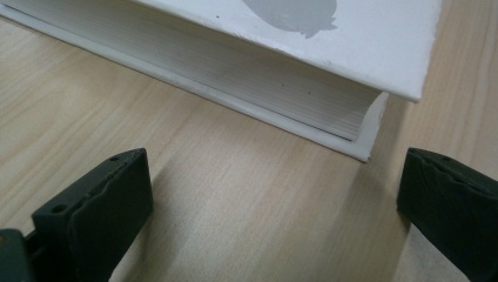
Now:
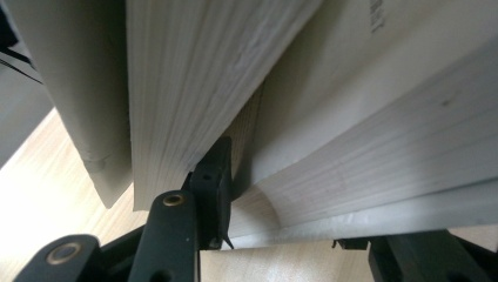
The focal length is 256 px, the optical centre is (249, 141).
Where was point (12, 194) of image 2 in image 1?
out of view
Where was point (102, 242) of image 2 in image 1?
out of view
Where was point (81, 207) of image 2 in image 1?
out of view
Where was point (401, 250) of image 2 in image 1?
on the gripper
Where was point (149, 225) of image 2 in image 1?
on the gripper
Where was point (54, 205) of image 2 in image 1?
out of view
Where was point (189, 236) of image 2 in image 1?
on the gripper
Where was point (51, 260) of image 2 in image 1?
out of view
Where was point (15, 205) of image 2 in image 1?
out of view
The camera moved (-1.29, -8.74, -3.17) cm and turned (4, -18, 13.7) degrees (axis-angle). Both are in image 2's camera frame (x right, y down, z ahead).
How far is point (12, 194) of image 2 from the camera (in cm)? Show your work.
In image 1: out of view, so can't triangulate
Depth ≈ 29.9 cm
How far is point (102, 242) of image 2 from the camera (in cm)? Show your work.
In image 1: out of view, so can't triangulate
Depth ≈ 21.7 cm
